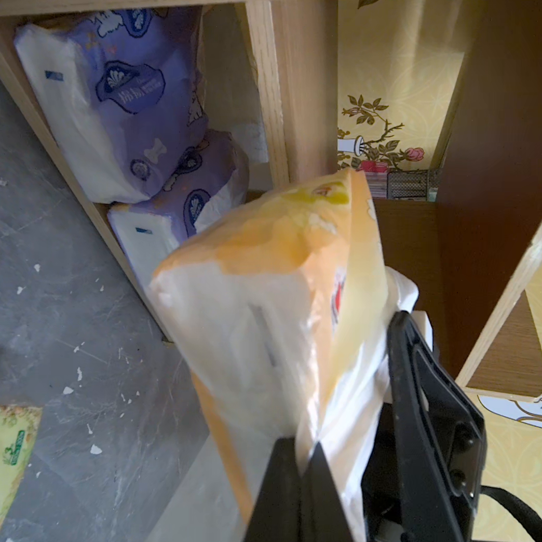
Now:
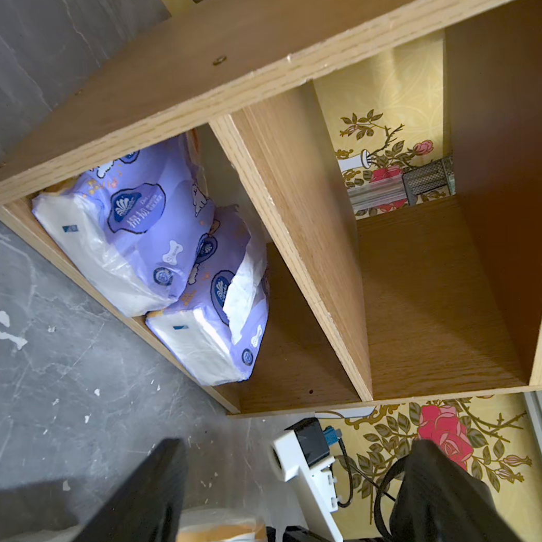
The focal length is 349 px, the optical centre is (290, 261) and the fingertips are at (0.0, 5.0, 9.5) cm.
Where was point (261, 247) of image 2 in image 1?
[244, 182]
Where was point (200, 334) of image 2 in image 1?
[162, 244]
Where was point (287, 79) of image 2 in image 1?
out of view
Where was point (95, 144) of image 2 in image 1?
out of view
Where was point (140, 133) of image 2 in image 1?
out of view
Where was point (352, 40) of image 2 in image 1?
out of view
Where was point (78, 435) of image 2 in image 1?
[6, 303]
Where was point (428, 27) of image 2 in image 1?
out of view
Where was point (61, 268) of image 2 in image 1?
[30, 120]
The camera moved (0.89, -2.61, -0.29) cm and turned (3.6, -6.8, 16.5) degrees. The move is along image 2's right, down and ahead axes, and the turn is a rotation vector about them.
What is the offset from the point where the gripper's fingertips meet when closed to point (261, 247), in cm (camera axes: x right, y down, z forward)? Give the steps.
Match in image 1: (244, 182)
Lens distortion: small, but non-square pixels can throw off triangulation
Estimated depth: about 32.5 cm
Right of the camera = (x - centre x) * depth / focal length = (261 - 290) * 32.5 / 349 = -2.7 cm
Down from the camera = (y - centre y) * depth / focal length = (247 - 261) * 32.5 / 349 = -1.3 cm
Offset = (right, down, depth) - fingertips = (-2.7, -1.3, 32.5) - (0.0, 5.0, 9.5) = (-2.7, -6.3, 23.0) cm
If I closed now, would that point be between the fingertips? no
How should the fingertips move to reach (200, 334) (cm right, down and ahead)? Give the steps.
Match in image 1: (162, 244)
Lens distortion: small, but non-square pixels can throw off triangulation
Estimated depth: about 28.0 cm
Right of the camera: about -7.3 cm
Down from the camera: about 5.4 cm
Offset = (right, down, depth) - fingertips = (-7.3, 5.4, 28.0) - (0.0, 5.0, 9.5) = (-7.3, 0.4, 18.5) cm
If I closed now, would that point be between the fingertips? no
